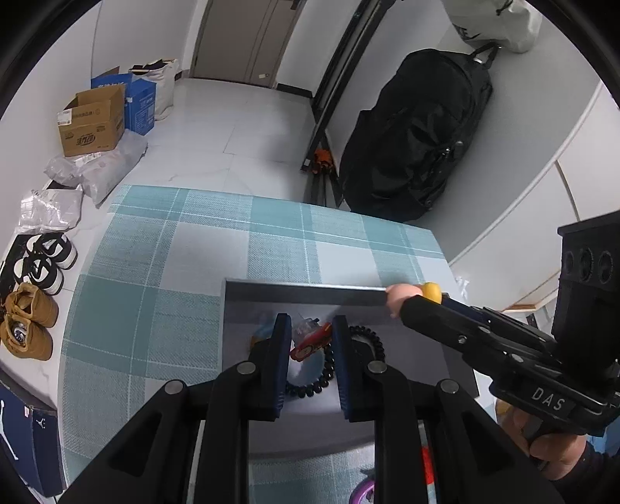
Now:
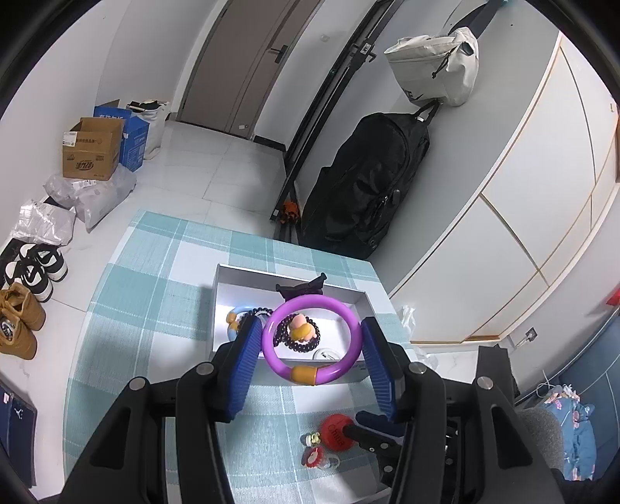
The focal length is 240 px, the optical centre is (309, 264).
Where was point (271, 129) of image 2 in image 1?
[294, 77]
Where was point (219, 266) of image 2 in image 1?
[225, 281]
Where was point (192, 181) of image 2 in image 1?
[211, 136]
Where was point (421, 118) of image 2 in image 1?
[479, 60]
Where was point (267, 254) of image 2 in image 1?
[304, 228]
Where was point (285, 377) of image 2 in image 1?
moved
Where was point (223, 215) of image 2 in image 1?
[247, 169]
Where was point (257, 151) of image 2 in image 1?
[281, 99]
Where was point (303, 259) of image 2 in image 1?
[352, 232]
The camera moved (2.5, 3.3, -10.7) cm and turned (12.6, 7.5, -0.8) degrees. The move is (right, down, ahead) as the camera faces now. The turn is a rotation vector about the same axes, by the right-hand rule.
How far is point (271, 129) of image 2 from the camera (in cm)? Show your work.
Same point in image 1: (294, 77)
Lens distortion: too large to triangulate
Estimated depth ~ 216.4 cm
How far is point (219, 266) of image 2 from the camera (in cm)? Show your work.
Same point in image 1: (225, 281)
Lens distortion: small
Corrected for the turn = (225, 281) rotated by (-12.6, -7.5, 0.8) degrees = (183, 337)
Disparity in y = 337 - 266 = 71 px
Pixels from centre = 337 - 264 = 73 px
Depth = (focal length * move down - pixels from centre * move ahead) / disparity = (240 * 3.3 - 73 * (-10.7)) / 71 = (792 - (-781.1)) / 71 = 1573.1 / 71 = 22.2 cm
